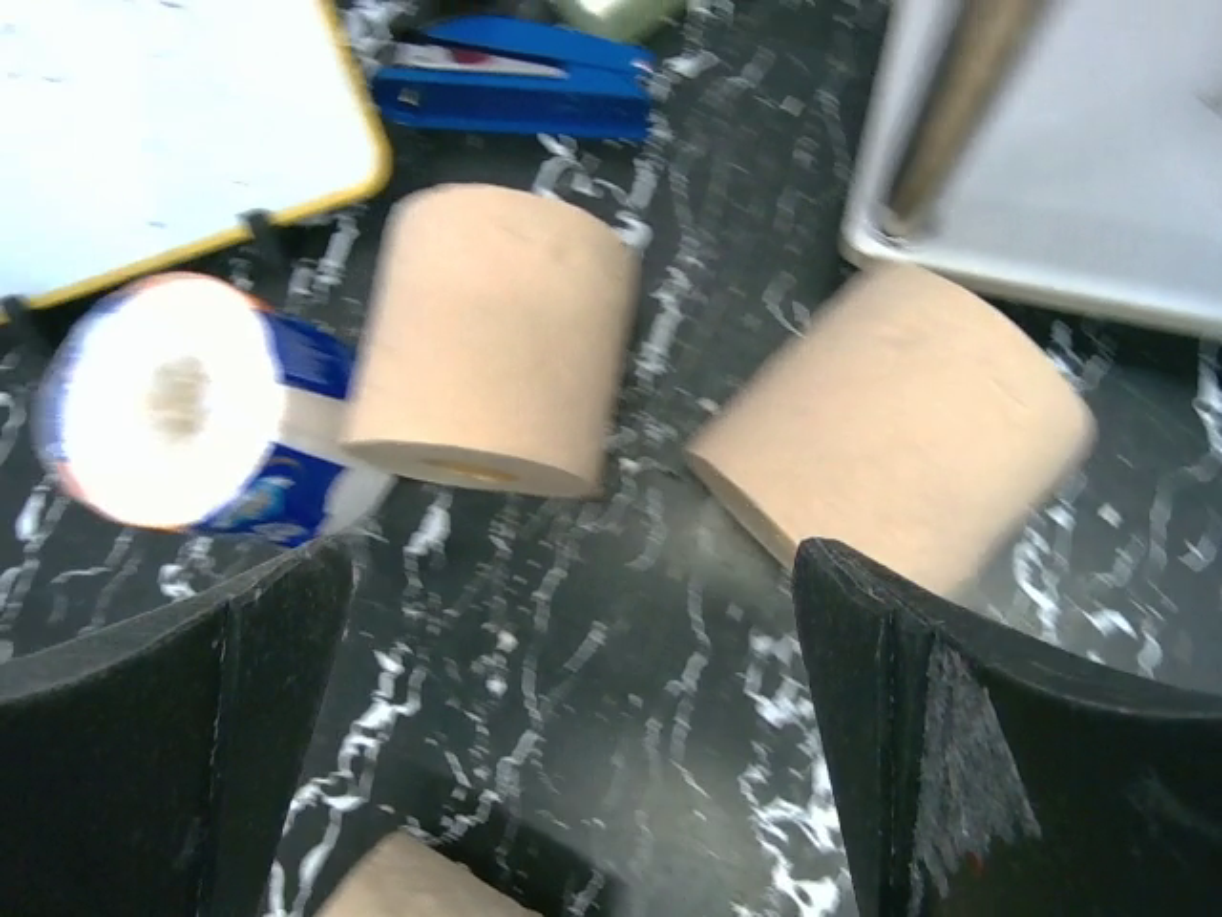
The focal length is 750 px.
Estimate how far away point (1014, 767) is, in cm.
7.2
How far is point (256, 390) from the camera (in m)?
0.29
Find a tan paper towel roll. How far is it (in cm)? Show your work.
Location: (489, 362)
Opposite edges: (371, 315), (622, 365)
Size in pixels = √((622 − 371)² + (365 − 315)²) = 256 px
Actual size ≈ 10.5 cm
Distance = focal length × actual size / size in pixels = 750 × 10.5 / 256 = 30.8 cm
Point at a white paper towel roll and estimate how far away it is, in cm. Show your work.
Location: (188, 415)
Opposite edges: (203, 531), (234, 286)
Size in pixels = √((234 − 203)² + (531 − 286)²) = 247 px
Actual size ≈ 9.9 cm
Distance = focal length × actual size / size in pixels = 750 × 9.9 / 247 = 30.1 cm
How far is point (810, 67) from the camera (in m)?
0.39
